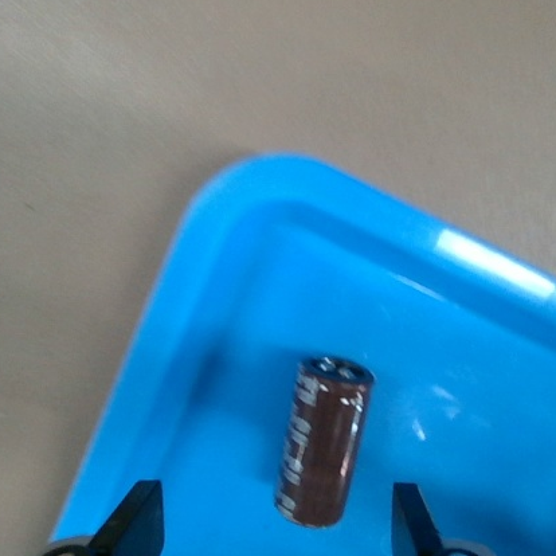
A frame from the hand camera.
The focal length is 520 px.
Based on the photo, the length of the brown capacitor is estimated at 6.7 centimeters.
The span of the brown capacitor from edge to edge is 2.8 centimeters.
